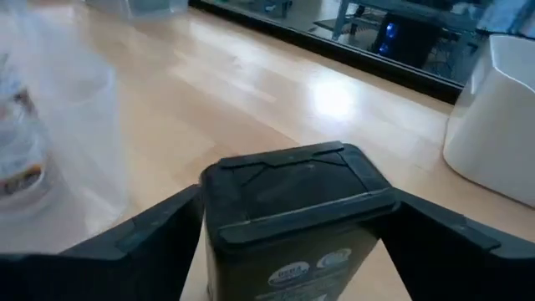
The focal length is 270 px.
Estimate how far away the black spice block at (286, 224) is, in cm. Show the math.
Physical size ≈ 4.4 cm
Edges: (208, 231), (369, 218)
Apparent size = √((369 - 208)² + (231 - 218)²) = 162 px
Distance = focal length × physical size / apparent size = 270 × 4.4 / 162 = 7.3 cm
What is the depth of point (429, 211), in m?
0.079
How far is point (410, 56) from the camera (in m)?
2.498
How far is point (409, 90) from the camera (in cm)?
33.0
